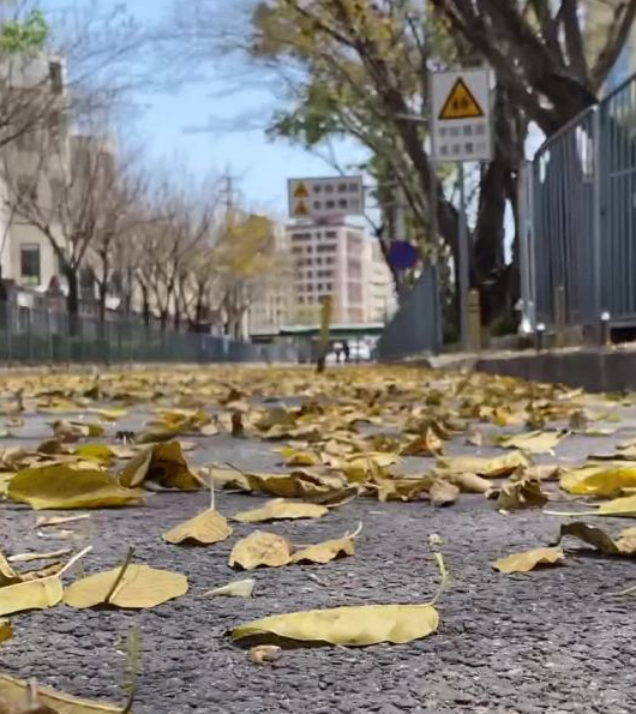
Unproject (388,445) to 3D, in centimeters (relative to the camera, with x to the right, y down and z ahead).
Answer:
(22, 27, 367)

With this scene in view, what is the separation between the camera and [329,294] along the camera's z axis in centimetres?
1500

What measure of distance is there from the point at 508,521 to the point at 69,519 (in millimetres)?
867

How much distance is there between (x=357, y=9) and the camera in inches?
644

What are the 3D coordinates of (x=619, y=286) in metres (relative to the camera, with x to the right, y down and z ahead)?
(1.92, -0.45, 7.55)

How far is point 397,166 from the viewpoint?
92.4 feet

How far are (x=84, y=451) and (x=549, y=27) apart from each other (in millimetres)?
11357

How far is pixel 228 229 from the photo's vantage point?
54607mm

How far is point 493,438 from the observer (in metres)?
4.03

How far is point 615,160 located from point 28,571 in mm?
6404

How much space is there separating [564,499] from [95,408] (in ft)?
15.0

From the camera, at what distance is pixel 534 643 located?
1409 mm

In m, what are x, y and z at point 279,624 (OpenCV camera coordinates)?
(-0.05, 0.33, 1.44)

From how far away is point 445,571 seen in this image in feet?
5.78

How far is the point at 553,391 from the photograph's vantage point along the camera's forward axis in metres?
7.46

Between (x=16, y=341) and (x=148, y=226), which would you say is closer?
(x=16, y=341)

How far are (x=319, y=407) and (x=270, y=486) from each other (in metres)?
2.87

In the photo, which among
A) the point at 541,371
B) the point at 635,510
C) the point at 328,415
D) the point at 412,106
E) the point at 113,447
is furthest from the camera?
the point at 412,106

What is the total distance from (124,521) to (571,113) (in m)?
9.09

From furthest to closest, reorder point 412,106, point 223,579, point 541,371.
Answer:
point 412,106, point 541,371, point 223,579

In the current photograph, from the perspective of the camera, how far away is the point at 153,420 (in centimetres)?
549

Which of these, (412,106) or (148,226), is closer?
(412,106)
